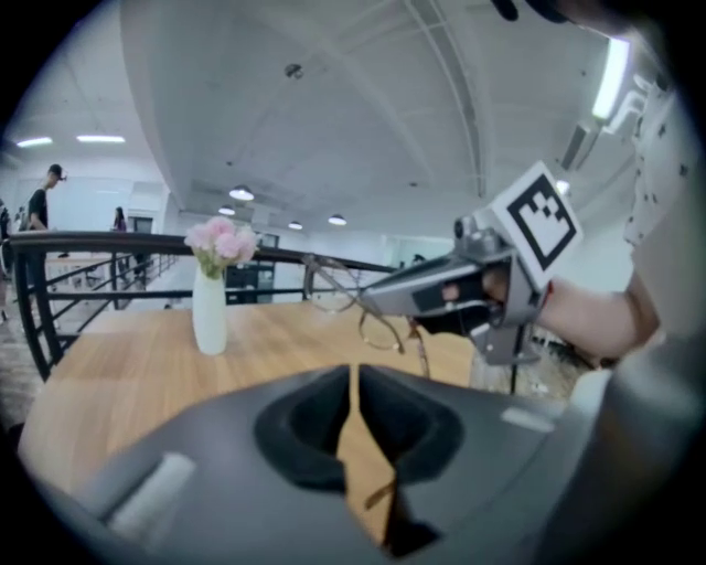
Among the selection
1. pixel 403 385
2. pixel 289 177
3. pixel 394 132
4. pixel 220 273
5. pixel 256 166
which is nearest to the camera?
pixel 403 385

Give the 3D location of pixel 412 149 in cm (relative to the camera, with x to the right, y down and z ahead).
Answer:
(115.3, -269.8, 273.5)

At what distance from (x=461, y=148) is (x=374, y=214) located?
3292 mm

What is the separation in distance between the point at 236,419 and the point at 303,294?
1.01m

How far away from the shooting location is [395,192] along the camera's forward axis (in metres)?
4.55

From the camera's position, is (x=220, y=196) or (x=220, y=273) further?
(x=220, y=196)

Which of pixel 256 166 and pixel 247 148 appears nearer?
pixel 247 148

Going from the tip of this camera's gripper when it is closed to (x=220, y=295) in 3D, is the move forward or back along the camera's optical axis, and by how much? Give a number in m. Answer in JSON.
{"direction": "forward", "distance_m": 0.187}

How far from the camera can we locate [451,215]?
14.576 ft

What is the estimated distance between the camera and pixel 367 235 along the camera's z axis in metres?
5.45

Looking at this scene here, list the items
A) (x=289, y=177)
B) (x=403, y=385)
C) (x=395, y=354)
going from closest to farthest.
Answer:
(x=403, y=385) < (x=395, y=354) < (x=289, y=177)

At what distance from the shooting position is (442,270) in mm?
118

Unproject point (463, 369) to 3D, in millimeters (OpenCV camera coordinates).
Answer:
(320, 255, 405)

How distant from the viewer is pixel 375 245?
5.39 meters

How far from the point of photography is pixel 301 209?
5.59m

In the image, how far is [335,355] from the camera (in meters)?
0.41

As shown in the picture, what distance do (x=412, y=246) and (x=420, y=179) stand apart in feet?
6.86

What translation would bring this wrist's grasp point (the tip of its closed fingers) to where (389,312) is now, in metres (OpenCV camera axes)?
(0.023, -0.027, 0.033)

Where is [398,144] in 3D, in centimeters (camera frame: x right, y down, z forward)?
(87.0, -276.3, 268.5)

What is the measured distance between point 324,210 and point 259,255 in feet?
18.09

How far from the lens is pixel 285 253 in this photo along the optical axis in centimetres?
81.9

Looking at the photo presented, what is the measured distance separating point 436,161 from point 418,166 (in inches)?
16.96

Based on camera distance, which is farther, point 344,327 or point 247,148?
point 247,148

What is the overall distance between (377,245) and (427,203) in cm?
202.2

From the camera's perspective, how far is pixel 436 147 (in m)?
2.55

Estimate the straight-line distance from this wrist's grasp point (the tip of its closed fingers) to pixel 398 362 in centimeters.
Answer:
37.2

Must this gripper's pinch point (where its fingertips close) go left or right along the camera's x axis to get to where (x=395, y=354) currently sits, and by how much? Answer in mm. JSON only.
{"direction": "right", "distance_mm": 112}
